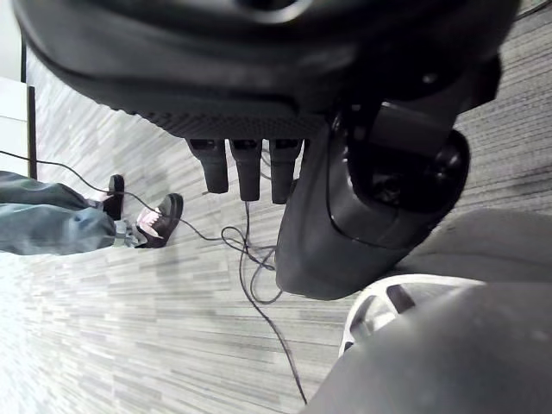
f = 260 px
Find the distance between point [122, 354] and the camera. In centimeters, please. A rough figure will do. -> 133 centimeters.
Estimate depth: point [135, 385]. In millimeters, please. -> 1248 millimeters.
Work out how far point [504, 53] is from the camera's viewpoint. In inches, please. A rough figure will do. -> 18 inches.
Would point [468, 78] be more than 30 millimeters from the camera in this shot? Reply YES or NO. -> YES.
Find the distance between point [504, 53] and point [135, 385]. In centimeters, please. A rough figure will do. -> 174 centimeters.
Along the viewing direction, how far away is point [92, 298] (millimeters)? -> 1587 millimeters.
